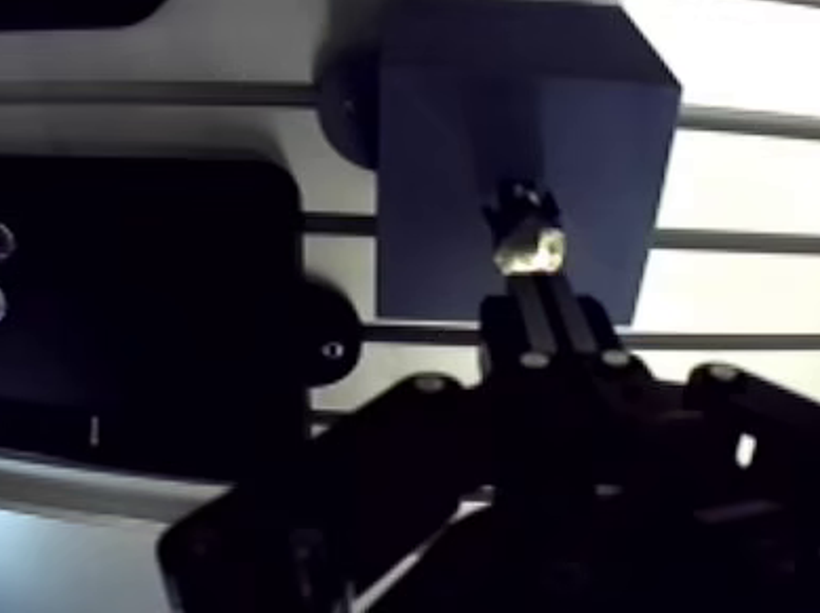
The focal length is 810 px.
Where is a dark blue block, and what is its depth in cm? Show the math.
Location: (530, 89)
Opposite edges: (380, 157), (665, 163)
Size in the image = sqrt((665 - 380)^2 + (163 - 157)^2) = 285 px
True size: about 7.2 cm
Distance = focal length * true size / size in the image = 810 * 7.2 / 285 = 20.5 cm
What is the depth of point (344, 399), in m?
0.342
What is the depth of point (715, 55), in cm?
25.3
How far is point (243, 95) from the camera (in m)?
0.273
